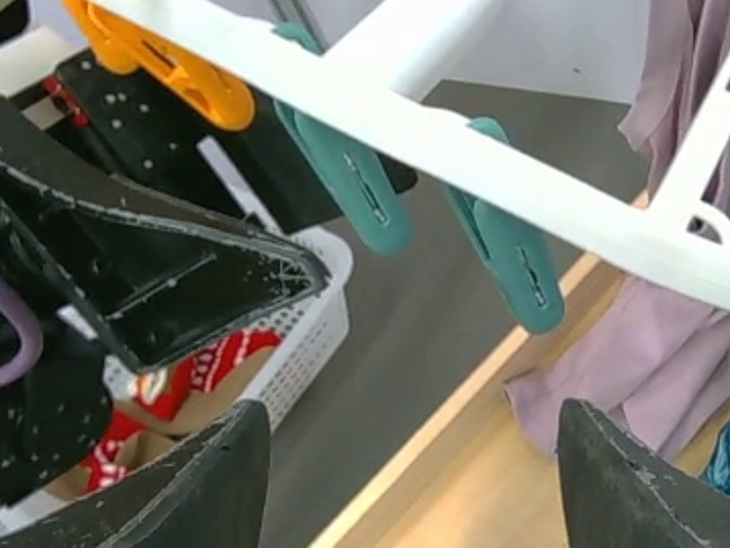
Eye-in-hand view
Point (303,324) closer than 400 mm to the lens?
Options: No | Yes
No

200 mm: is point (461,546) farther than that from the camera?
Options: No | Yes
Yes

point (493,207) or point (489,103) nearer to camera
Options: point (493,207) | point (489,103)
point (493,207)

quick check: point (426,409) or point (268,320) closer to cam?
Options: point (268,320) | point (426,409)
point (426,409)

If I'm looking through this camera, how far away is point (367,297)?
Options: 801 mm | 3655 mm | 1711 mm | 7809 mm
801 mm

